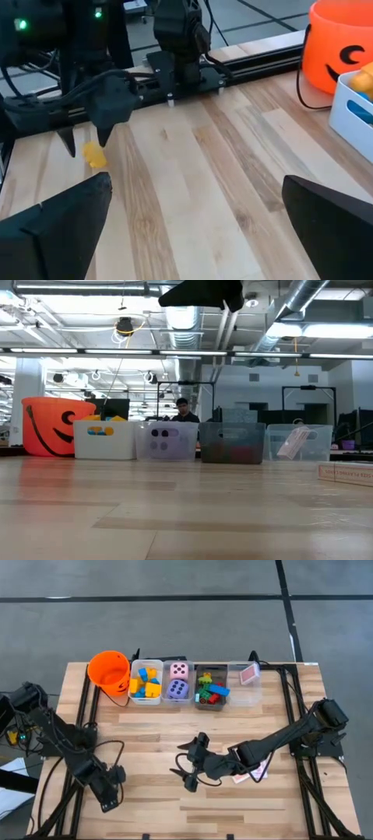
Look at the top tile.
which is deeper the block located at column 94, row 156 or the surface at column 59, row 126
=> The block located at column 94, row 156.
which is deeper the surface at column 97, row 165 or the surface at column 347, row 206
=> The surface at column 97, row 165.
which is deeper the surface at column 11, row 141 or the surface at column 23, row 179
=> The surface at column 11, row 141.
camera to the surface at column 139, row 168 distance pls
=> 0.392 m.
